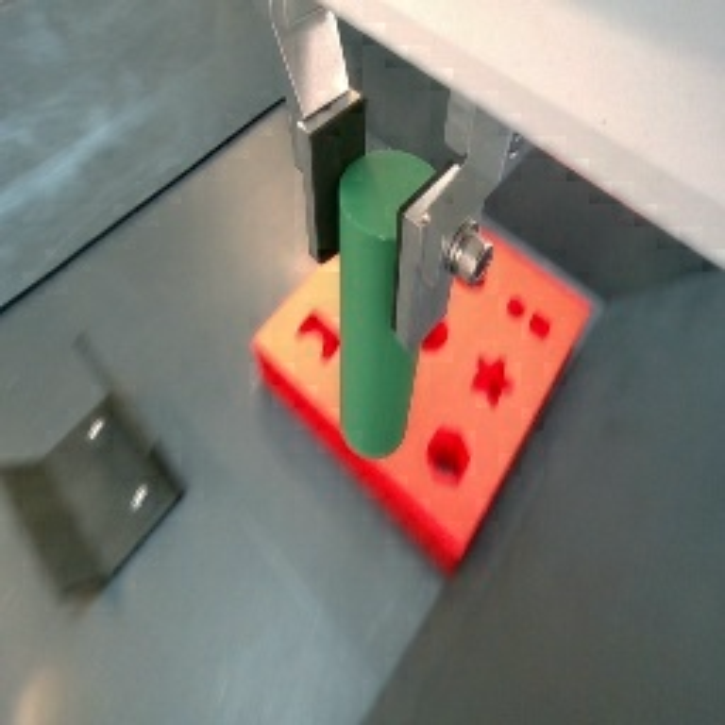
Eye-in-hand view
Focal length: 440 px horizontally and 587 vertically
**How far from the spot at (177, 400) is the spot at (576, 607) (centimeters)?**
37.0 cm

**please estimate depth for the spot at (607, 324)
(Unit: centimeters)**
Estimated at 45.5 cm.

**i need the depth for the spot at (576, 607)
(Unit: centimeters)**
Depth: 27.3 cm.

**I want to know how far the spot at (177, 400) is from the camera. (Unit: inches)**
Close to 17.5 in.

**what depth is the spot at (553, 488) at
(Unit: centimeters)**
About 35.3 cm from the camera.

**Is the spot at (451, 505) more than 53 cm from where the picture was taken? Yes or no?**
No.

